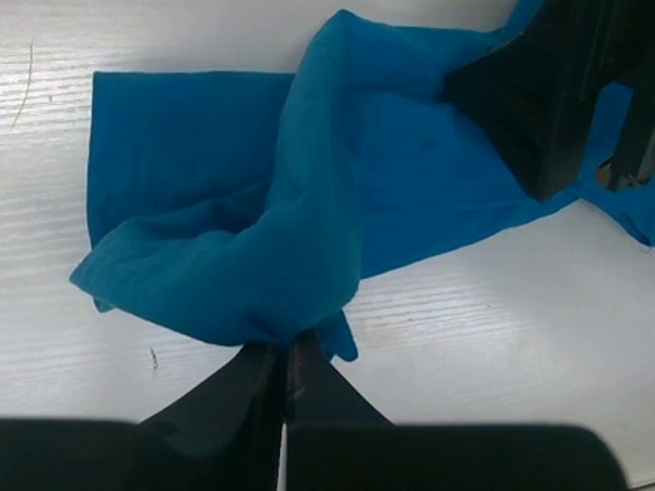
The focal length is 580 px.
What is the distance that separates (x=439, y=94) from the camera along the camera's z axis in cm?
29.5

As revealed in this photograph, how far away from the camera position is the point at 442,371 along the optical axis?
0.36m

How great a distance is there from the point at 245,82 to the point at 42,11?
0.308 feet

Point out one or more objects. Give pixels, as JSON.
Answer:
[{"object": "blue t-shirt", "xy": [282, 186]}]

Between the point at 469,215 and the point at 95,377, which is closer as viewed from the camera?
the point at 95,377

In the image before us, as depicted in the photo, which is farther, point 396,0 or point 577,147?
point 396,0

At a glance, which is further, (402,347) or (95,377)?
(402,347)

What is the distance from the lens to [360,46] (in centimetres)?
27.2

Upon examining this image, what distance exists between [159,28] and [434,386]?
254mm

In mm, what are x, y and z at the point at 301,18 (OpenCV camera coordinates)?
(-13, -111, 286)

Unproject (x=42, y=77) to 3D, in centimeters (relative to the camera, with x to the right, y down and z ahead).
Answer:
(-12.9, -7.6, 25.9)

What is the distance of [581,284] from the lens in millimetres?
376

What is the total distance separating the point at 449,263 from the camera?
34.4cm

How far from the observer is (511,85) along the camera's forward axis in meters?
0.23

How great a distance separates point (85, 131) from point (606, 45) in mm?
218

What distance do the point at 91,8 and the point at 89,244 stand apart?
0.11 meters

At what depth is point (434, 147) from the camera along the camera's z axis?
0.30 m

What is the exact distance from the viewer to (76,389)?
295 mm
